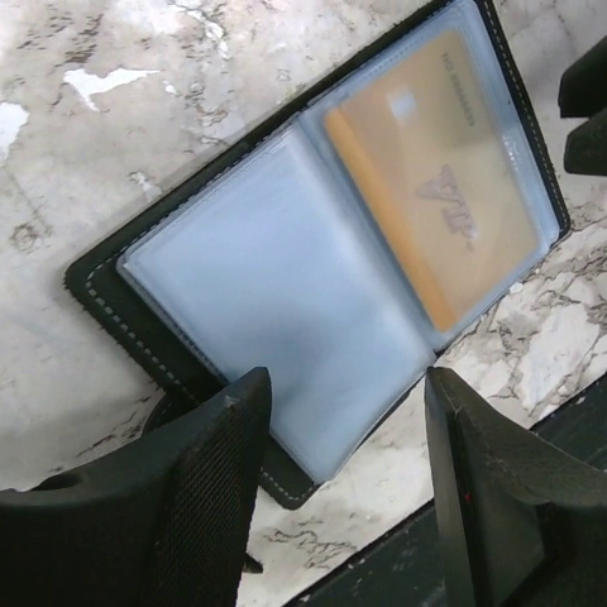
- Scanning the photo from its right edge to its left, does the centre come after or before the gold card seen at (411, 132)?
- After.
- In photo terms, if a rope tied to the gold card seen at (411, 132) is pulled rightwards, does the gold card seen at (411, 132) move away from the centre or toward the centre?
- Away from the centre.
